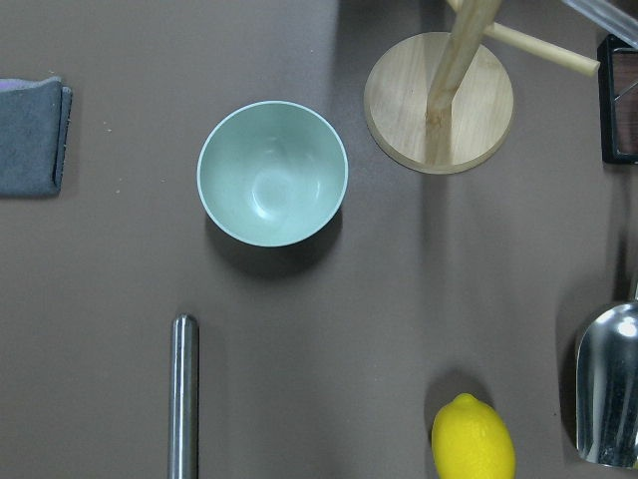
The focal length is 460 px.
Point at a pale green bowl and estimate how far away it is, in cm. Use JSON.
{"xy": [273, 162], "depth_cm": 45.8}
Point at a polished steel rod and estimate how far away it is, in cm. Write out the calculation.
Location: (184, 343)
Opposite edges: (170, 396), (197, 396)
Span in the image = 197 - 170 = 27 px
Actual span ~ 2.5 cm
Distance from the camera = focal length * actual span / span in the image = 460 * 2.5 / 27 = 42.6 cm
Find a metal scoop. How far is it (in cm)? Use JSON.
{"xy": [608, 351], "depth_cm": 39.7}
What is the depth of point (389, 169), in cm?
46.2
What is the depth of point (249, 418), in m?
0.423
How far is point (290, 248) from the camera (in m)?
0.450
